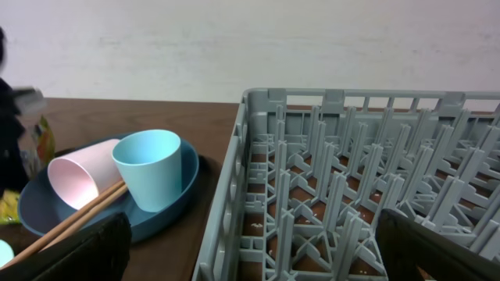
**Assuming grippers parked at each side edge of the image and the closer one picks things up, will the right gripper pick up the plate near (44, 210)?
A. yes
B. no**
B. no

**With pixel x growing to the right, is the light blue cup's x-coordinate smaller or larger than the gripper's in the camera image?
A. larger
B. smaller**
B. smaller

**Suppose the planner flips the frame vertically. Which side, left or right, holds the plate near (44, 210)?
A. right
B. left**
B. left

**Which of left or right would make the claim 'the light blue cup isn't on the gripper's ___' a lie, judging by the camera view?
A. right
B. left**
B. left

